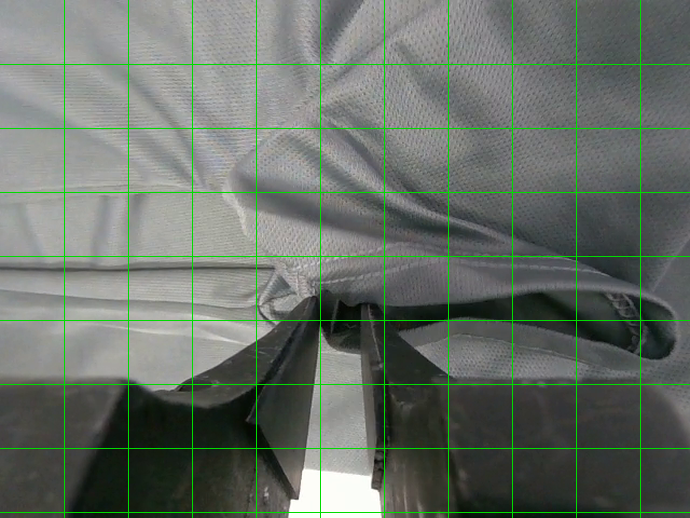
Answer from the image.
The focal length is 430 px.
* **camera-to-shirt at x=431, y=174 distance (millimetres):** 140
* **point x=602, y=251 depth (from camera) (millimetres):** 138
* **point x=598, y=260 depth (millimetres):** 140
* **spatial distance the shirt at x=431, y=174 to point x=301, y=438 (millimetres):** 93
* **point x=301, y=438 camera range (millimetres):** 127
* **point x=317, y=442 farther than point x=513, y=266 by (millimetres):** 67
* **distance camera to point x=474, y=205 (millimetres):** 141
